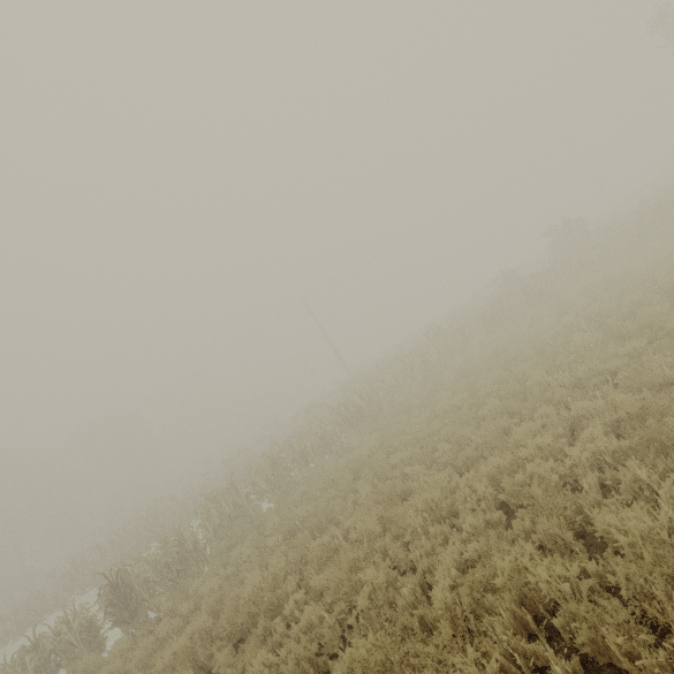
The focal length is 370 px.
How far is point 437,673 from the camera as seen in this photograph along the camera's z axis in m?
4.13

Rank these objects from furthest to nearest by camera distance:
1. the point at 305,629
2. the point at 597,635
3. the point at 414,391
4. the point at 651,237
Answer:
the point at 651,237 → the point at 414,391 → the point at 305,629 → the point at 597,635

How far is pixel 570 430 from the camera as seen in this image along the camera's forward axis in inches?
283

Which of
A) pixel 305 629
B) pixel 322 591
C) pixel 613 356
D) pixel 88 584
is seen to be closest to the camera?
pixel 305 629

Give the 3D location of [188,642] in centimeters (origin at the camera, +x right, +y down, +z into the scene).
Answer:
(-291, 602, 741)

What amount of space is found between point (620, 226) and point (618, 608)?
25.2m

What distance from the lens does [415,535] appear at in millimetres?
6478

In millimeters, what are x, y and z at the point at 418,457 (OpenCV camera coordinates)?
(2118, 3107, 9422)

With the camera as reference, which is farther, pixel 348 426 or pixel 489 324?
pixel 489 324

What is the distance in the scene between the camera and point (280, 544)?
9.74 m

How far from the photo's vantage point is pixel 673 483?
4534 millimetres

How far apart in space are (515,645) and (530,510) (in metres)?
1.78

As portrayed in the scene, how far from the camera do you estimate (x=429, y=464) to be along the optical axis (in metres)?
9.40

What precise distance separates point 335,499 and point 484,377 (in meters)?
6.52

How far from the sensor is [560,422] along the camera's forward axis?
7046 millimetres

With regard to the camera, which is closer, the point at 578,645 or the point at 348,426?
the point at 578,645

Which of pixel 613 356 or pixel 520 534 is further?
pixel 613 356

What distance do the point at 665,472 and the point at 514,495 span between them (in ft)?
6.98
